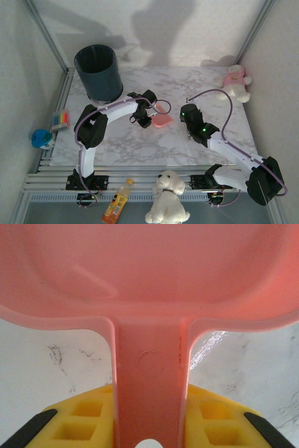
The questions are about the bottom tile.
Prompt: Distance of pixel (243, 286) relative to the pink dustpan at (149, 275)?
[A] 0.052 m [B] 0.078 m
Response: [A] 0.052 m

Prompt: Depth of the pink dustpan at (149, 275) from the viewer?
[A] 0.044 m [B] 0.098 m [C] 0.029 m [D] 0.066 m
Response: [B] 0.098 m

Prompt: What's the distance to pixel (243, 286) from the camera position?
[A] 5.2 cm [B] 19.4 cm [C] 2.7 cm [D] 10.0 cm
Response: [D] 10.0 cm

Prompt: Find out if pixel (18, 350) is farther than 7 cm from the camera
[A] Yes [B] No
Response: [A] Yes

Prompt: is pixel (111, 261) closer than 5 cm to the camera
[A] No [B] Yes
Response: [A] No

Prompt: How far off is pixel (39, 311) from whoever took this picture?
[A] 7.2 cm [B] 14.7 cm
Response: [A] 7.2 cm

